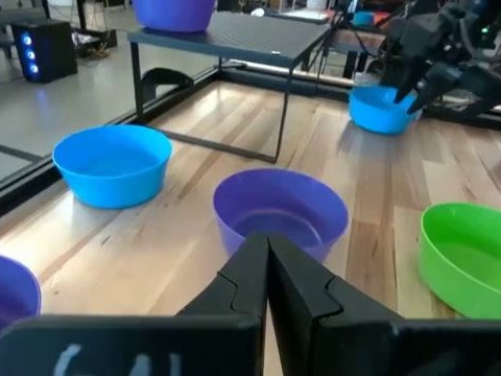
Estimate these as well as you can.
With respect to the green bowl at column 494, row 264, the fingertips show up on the left side of the frame.
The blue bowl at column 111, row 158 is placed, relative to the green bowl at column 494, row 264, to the left in this shot.
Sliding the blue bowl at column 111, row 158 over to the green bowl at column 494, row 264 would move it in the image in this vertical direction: down.
